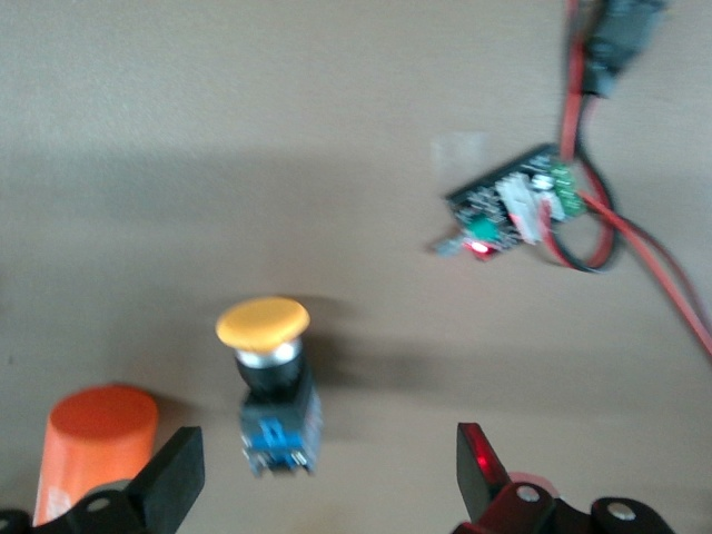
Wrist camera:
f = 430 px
Q1. To tow the orange cylinder located at column 100, row 434 closer to the centre of the photo, which side of it should the rope be tied to, left or right?
A1. Right.

Q2. Which way should the tiny circuit board located at column 495, row 210 slide to reach the farther side edge of the photo, left or right?
A2. Left.

Q3. A curtain drawn sideways across the camera's view hides the yellow button located at column 256, row 325 sooner than the orange cylinder located at column 100, row 434. Was it drawn from the left or right?
A3. Right.

